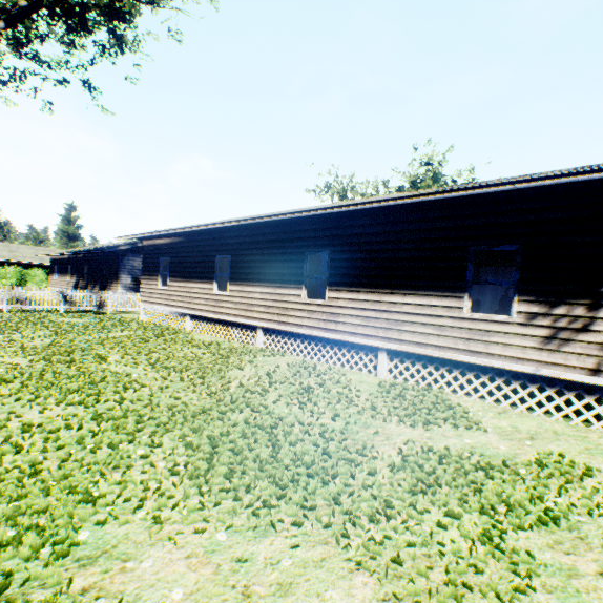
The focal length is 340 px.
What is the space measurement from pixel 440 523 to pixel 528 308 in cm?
527

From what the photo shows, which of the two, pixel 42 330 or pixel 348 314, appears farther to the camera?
pixel 42 330

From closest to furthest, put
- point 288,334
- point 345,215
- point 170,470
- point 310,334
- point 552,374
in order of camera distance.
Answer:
point 170,470, point 552,374, point 345,215, point 310,334, point 288,334

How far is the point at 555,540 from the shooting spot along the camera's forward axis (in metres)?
3.00

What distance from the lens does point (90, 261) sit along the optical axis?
30306 millimetres

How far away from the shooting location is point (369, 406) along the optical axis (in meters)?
6.51

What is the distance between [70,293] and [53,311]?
1.33 meters

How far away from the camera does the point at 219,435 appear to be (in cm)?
489

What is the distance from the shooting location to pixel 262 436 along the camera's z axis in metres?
4.96

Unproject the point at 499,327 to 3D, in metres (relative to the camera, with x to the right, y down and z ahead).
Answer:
(4.26, 0.55, 7.02)

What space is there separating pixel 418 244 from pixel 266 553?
24.0ft

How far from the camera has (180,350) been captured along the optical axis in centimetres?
1101

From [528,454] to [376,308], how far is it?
491 centimetres

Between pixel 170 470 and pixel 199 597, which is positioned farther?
pixel 170 470

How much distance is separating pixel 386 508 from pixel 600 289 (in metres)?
5.81

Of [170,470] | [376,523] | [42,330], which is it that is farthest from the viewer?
[42,330]

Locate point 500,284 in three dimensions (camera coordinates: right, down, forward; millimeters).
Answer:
(4305, -375, 7071)

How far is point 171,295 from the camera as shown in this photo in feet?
54.8

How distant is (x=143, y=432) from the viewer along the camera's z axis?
479cm

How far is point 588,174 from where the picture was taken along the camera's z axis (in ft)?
16.9

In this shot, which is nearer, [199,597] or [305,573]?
[199,597]

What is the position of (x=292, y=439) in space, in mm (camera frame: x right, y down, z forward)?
(-118, 2000, 4858)

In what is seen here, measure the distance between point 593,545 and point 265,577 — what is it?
2977 millimetres
